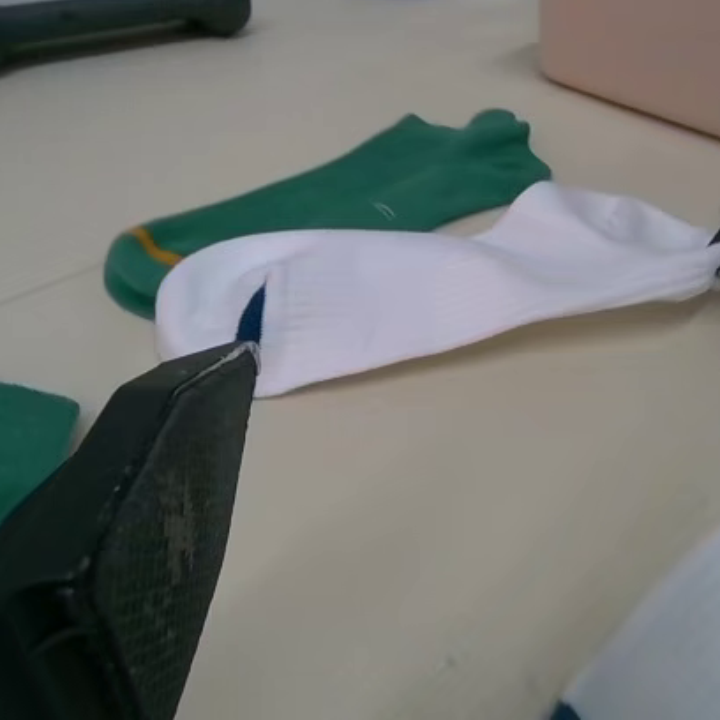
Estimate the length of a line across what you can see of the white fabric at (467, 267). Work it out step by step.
Actual span ≈ 20.8 cm
Edge pixels: (159, 340), (676, 219)
Apparent span = √((676 - 159)² + (340 - 219)²) = 531 px
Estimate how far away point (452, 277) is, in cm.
24.9
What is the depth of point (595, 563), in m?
0.17
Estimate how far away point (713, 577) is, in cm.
16.7
